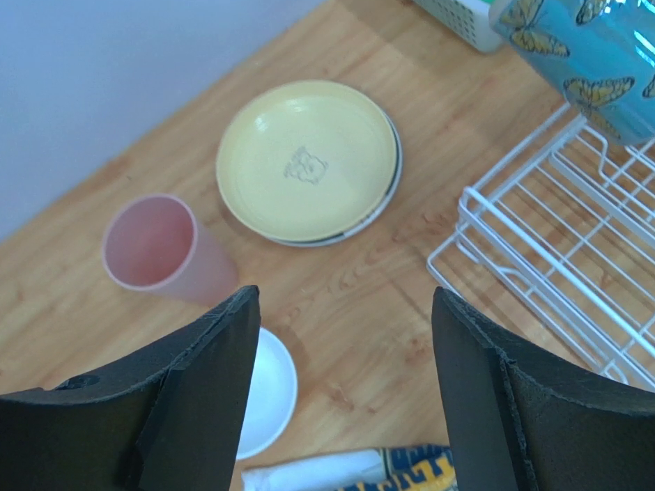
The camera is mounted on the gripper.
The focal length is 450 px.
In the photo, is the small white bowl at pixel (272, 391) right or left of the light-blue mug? left
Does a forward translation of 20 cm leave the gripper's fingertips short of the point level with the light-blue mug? nope
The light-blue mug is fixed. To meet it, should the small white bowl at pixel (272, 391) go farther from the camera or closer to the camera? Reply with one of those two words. closer
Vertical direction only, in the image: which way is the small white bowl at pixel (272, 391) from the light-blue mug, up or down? down
